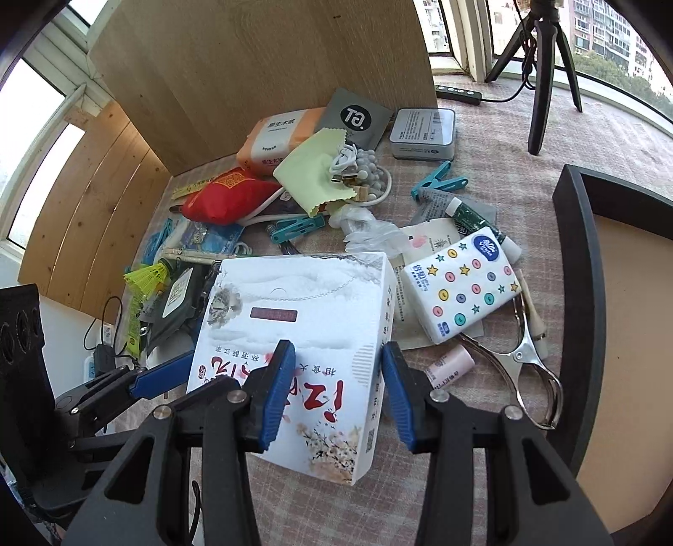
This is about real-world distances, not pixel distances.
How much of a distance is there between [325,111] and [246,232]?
0.159 meters

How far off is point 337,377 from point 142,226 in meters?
0.530

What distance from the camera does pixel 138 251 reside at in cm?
40.7

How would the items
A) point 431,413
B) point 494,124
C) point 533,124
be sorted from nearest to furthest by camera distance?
point 431,413 → point 533,124 → point 494,124

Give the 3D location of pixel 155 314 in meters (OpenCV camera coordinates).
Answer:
(-0.196, 0.039, 0.224)

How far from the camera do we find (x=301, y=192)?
195 mm

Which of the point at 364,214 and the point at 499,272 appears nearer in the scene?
the point at 499,272

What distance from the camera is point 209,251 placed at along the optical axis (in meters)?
0.251

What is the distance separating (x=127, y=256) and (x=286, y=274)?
47.7cm

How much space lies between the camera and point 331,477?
0.288 ft

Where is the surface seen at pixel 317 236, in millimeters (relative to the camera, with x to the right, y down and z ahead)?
(-20, -38, 237)

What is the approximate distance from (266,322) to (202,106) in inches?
14.16

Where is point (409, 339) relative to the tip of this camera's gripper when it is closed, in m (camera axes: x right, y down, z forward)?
(0.048, 0.007, 0.046)

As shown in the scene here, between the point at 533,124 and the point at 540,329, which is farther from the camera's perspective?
the point at 533,124

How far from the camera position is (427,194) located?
0.192m

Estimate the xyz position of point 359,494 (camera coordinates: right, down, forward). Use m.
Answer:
(0.015, 0.166, 0.146)

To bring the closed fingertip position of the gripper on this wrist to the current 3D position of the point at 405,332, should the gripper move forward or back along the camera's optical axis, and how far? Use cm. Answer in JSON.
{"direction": "forward", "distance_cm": 4.6}

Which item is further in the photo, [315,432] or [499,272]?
[499,272]

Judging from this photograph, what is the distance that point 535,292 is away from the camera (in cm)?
15.0

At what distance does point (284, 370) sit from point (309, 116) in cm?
26.0

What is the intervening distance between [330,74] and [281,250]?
0.204 metres

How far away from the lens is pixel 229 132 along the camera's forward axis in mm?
323

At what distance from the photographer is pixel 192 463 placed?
206 mm

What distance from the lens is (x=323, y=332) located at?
117mm

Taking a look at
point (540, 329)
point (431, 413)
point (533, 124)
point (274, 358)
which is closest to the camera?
point (431, 413)

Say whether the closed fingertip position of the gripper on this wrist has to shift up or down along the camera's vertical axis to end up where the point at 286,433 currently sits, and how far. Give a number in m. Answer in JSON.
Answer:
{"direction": "down", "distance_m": 0.034}

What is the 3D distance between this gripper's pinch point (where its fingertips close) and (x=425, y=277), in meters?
0.062
